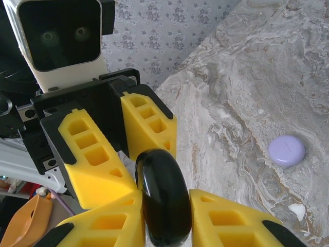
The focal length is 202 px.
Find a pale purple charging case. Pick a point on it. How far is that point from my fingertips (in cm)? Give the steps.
Where the fingertips would meet: at (167, 199), depth ~ 9.3 cm
Pale purple charging case: at (286, 150), depth ~ 29.8 cm
Forward = object depth - fingertip depth = 29.8 - 9.3 = 20.5 cm
Right of the fingertips ~ 18.1 cm
Down from the fingertips ~ 0.5 cm
Distance = sqrt(forward**2 + right**2 + down**2) = sqrt(20.5**2 + 18.1**2 + 0.5**2) = 27.4 cm
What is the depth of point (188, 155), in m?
0.452
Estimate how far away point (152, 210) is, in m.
0.081
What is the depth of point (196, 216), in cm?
6.6
